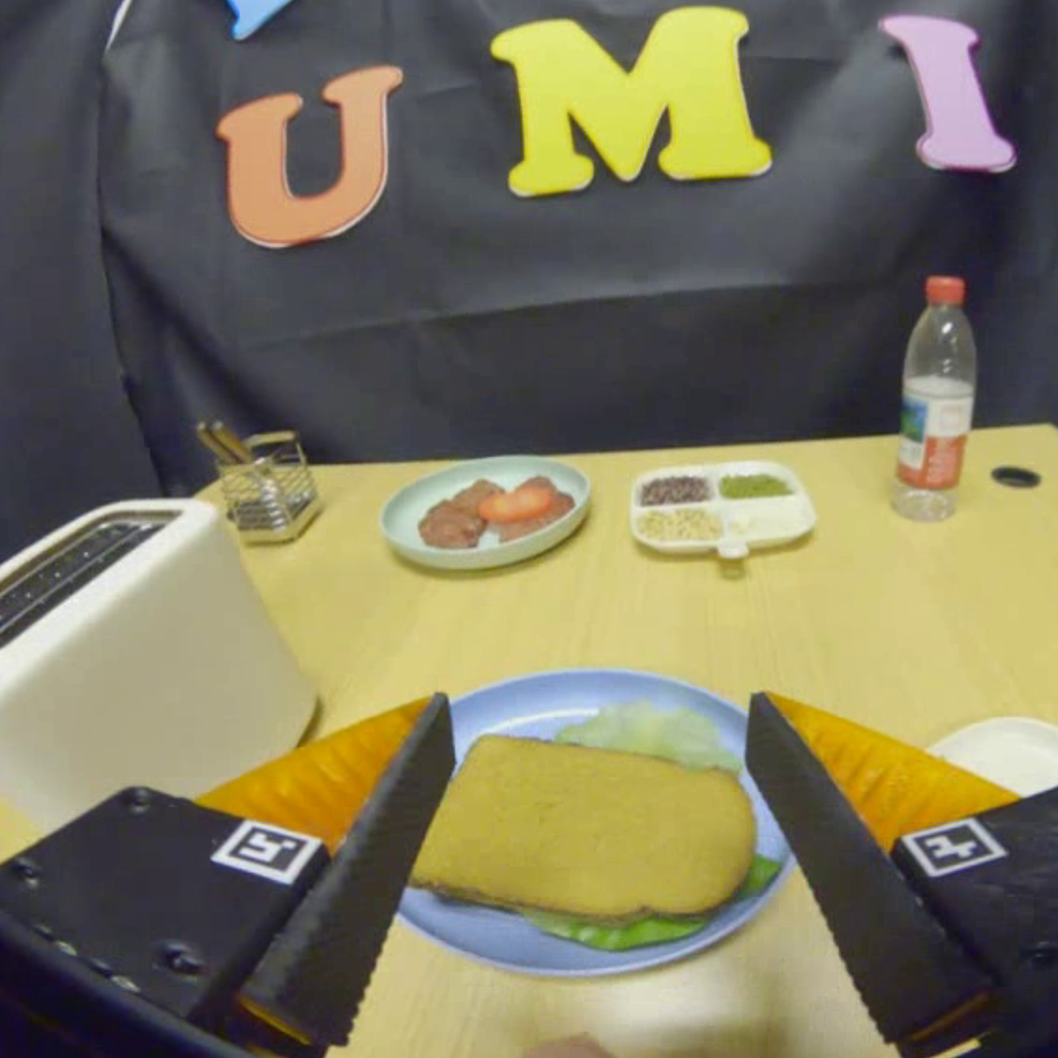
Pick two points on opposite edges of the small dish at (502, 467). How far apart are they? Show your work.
Physical size ≈ 19.8 cm
Opposite edges: (383, 530), (588, 496)
Size in pixels = √((588 - 383)² + (530 - 496)²) = 208 px
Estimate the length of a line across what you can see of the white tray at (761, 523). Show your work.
Physical size ≈ 16.5 cm
Opposite edges: (628, 510), (813, 510)
Size in pixels = 813 - 628 = 185 px
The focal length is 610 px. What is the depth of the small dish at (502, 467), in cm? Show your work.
Depth = focal length × physical size / size in pixels = 610 × 19.8 / 208 = 58.1 cm
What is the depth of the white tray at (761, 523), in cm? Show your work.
Depth = focal length × physical size / size in pixels = 610 × 16.5 / 185 = 54.4 cm
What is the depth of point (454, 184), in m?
0.744
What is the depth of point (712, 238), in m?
0.756
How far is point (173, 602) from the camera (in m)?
0.206
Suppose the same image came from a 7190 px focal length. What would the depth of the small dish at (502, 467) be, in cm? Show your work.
Depth = focal length × physical size / size in pixels = 7190 × 19.8 / 208 = 684.4 cm
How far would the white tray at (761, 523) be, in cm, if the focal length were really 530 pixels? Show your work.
Depth = focal length × physical size / size in pixels = 530 × 16.5 / 185 = 47.3 cm
